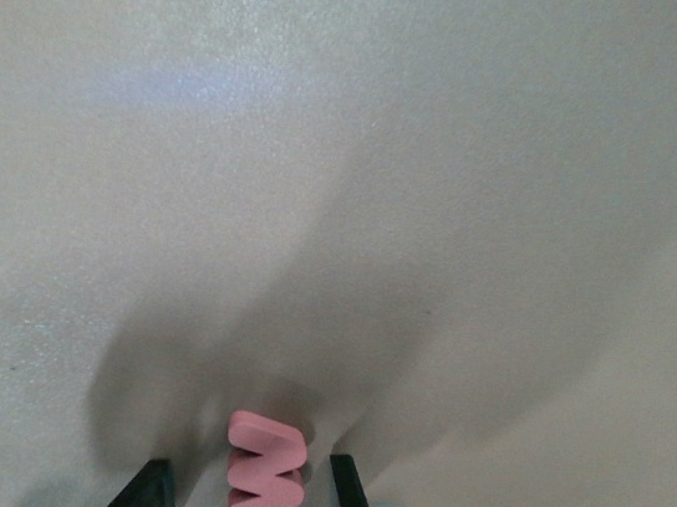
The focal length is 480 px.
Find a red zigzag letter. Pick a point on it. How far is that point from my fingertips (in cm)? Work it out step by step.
Where the fingertips would meet: at (249, 475), depth ≈ 16.4 cm
Red zigzag letter: at (263, 475), depth ≈ 14.5 cm
Forward = object depth - fingertip depth = 14.5 - 16.4 = -1.9 cm
Right of the fingertips ≈ 0.5 cm
Down from the fingertips ≈ -0.7 cm
Distance = √(forward² + right² + down²) = √((-1.9)² + 0.5² + (-0.7)²) = 2.1 cm
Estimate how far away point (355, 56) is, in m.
0.128
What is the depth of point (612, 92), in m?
0.136
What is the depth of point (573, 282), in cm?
14.8
